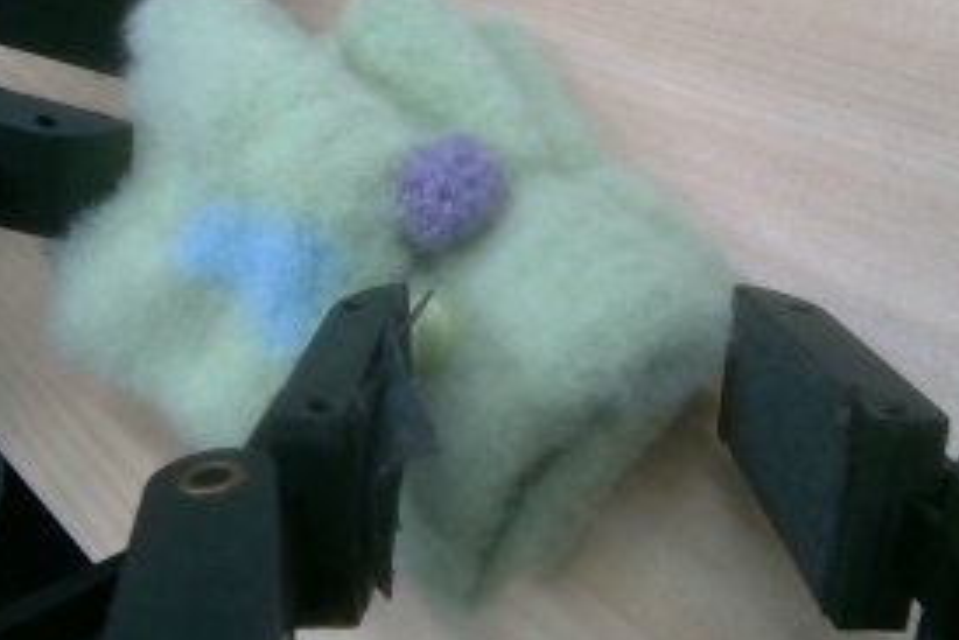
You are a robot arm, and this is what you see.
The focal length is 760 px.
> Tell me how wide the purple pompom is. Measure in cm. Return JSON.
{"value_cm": 1.4}
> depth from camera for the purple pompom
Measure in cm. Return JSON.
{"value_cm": 9.5}
